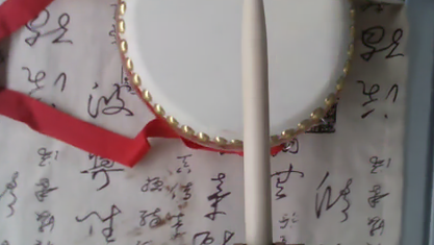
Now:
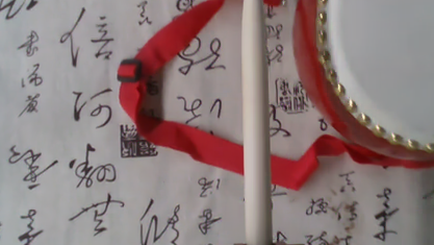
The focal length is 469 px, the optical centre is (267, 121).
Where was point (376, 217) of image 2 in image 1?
[208, 198]
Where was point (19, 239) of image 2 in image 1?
out of view
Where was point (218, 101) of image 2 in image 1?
[62, 75]
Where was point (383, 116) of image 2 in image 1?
[174, 108]
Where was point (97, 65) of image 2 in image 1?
out of view
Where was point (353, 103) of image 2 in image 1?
[148, 94]
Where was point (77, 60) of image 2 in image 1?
out of view
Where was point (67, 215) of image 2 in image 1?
out of view
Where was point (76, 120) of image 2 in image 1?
out of view
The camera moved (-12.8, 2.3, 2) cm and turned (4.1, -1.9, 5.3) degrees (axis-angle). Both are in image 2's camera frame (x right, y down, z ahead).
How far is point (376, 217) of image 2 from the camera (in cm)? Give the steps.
In image 1: (208, 198)
Lens distortion: small
Corrected for the turn = (208, 198) rotated by (-4.1, 1.9, -5.3) degrees = (232, 237)
Parallax in x = 232 - 376 = -144 px
Pixels from centre = 232 - 267 = -35 px
Depth = (focal length · move right - pixels from centre · move ahead) / parallax = (469 · (-12.8) - (-35) · 2) / (-144) = (-6003.2 - (-70)) / (-144) = -5933.2 / (-144) = 41.2 cm
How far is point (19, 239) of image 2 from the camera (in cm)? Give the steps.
In image 1: out of view, so can't triangulate
Estimated depth ≈ 40.1 cm
